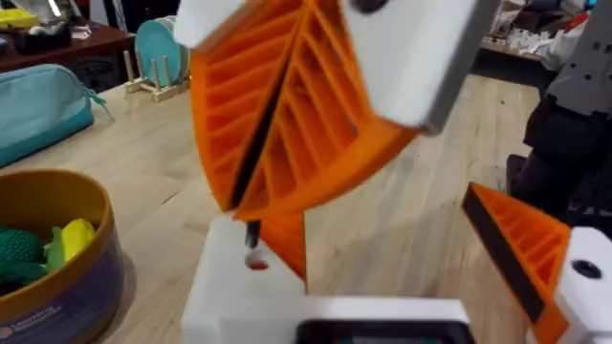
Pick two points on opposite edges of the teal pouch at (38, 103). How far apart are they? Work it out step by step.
Actual size ≈ 10.5 cm
Endpoints: (23, 69), (55, 142)
Size in pixels = √((55 − 23)² + (142 − 69)²) = 80 px
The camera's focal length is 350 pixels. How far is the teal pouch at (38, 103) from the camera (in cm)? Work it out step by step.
Depth = focal length × actual size ÷ size in pixels = 350 × 10.5 ÷ 80 = 45.9 cm
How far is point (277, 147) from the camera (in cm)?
12.2
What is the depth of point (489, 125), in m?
0.63
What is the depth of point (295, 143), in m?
0.12
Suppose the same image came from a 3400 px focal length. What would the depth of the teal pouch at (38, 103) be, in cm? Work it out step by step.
Depth = focal length × actual size ÷ size in pixels = 3400 × 10.5 ÷ 80 = 446.2 cm
